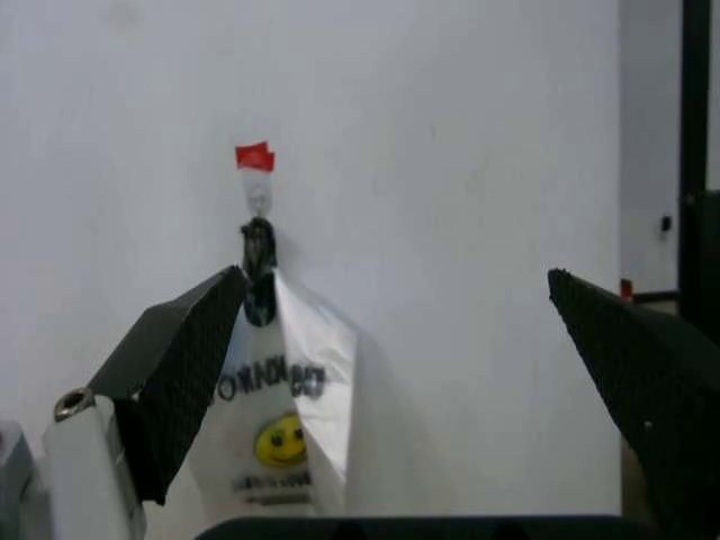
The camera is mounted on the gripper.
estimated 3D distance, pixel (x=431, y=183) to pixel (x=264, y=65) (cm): 27
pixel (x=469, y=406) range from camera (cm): 54
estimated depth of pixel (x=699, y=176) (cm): 84
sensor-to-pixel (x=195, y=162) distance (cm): 55
